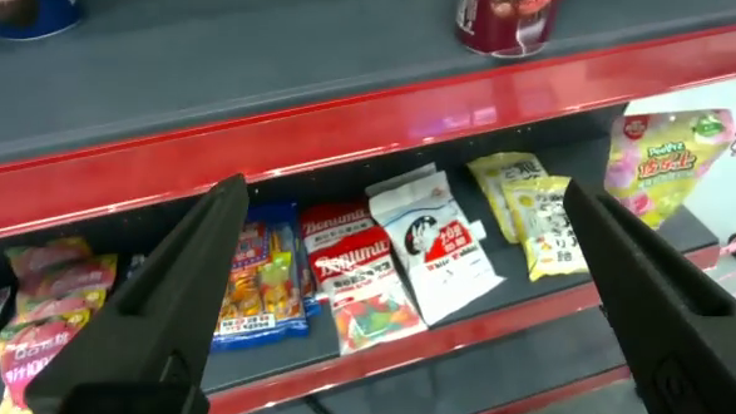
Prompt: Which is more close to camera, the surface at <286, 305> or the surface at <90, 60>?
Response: The nearer to the camera, of the surface at <286, 305> and the surface at <90, 60>, is the surface at <90, 60>.

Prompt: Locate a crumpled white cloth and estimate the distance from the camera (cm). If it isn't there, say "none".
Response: none

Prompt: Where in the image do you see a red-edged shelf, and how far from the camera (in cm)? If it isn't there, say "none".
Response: <352, 114>, 25.8 centimetres

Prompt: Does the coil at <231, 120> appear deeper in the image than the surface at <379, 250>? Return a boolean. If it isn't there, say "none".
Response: none

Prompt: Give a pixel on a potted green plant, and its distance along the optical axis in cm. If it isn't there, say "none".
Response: none

